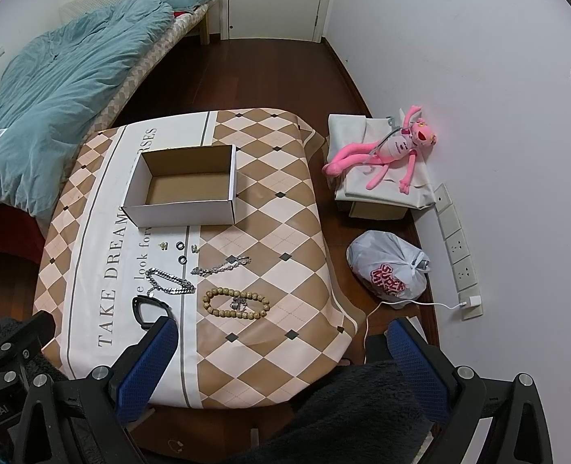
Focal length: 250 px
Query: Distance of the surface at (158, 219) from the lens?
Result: Relative to the camera, the surface at (158, 219) sits at a depth of 37.2 centimetres.
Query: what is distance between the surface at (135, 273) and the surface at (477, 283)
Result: The straight-line distance between the surface at (135, 273) and the surface at (477, 283) is 82.7 centimetres.
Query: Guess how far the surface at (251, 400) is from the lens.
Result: The camera depth at the surface at (251, 400) is 29.2 centimetres.
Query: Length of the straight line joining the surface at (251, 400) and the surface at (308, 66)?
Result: The distance separating the surface at (251, 400) and the surface at (308, 66) is roughly 199.6 centimetres.
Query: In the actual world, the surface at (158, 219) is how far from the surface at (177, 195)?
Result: The segment joining the surface at (158, 219) and the surface at (177, 195) has a length of 7.1 centimetres.
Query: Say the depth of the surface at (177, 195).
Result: Along the camera's viewing axis, the surface at (177, 195) is 42.6 centimetres out.
